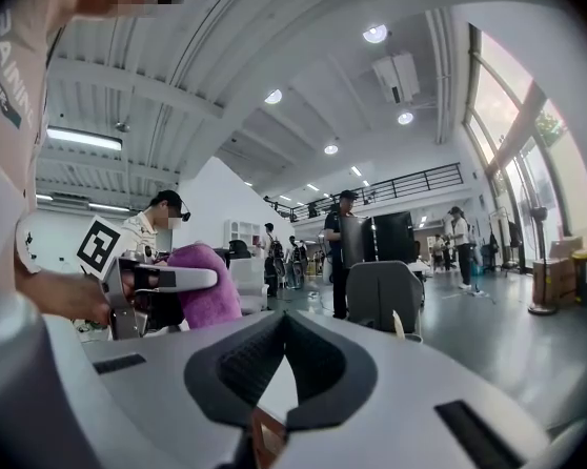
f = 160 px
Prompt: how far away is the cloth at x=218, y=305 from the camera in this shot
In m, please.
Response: 0.20

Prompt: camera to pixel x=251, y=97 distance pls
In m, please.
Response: 1.20

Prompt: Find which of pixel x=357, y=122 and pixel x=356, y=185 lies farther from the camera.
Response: pixel x=356, y=185

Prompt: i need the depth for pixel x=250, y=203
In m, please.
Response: 4.45

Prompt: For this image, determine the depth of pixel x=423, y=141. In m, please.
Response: 4.18

